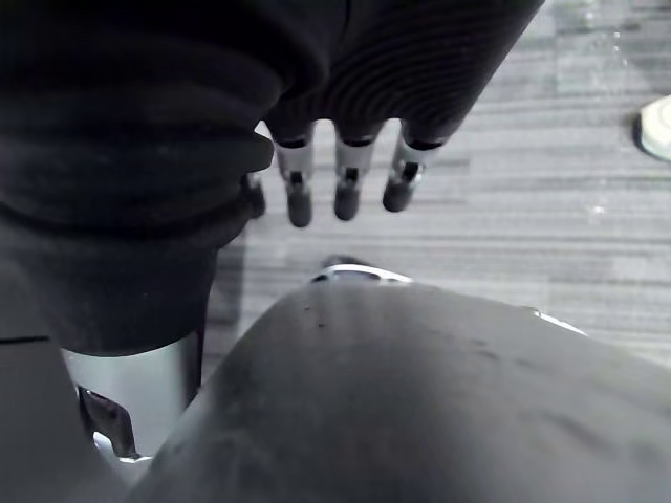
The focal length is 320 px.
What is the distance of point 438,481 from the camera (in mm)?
72

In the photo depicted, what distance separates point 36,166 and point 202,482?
0.060 meters

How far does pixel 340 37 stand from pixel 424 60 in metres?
0.023

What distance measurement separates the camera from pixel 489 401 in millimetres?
86

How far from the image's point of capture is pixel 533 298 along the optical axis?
54.5 cm

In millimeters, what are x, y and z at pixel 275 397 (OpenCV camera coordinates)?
(-14, 36, 86)

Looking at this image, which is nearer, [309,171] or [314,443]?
[314,443]

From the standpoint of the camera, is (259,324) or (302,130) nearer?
(302,130)

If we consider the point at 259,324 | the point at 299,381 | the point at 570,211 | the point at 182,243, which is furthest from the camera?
the point at 570,211

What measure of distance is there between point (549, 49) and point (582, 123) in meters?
0.144

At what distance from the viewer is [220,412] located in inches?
3.10

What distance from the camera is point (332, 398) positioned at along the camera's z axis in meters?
0.089

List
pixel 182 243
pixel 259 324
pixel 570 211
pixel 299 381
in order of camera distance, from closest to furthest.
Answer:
1. pixel 182 243
2. pixel 299 381
3. pixel 259 324
4. pixel 570 211

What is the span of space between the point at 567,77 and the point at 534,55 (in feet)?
0.227

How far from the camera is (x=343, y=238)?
60.0 centimetres

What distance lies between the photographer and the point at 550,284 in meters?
0.540

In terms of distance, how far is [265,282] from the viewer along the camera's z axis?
2.051 feet

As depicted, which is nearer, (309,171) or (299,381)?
(299,381)

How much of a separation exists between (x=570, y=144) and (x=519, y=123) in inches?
3.60

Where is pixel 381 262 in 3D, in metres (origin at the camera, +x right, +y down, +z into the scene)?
(0.100, -0.003, 0.588)

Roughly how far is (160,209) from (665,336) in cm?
74.8

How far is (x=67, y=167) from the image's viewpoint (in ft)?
0.137

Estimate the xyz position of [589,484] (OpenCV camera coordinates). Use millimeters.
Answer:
(64, 54, 76)
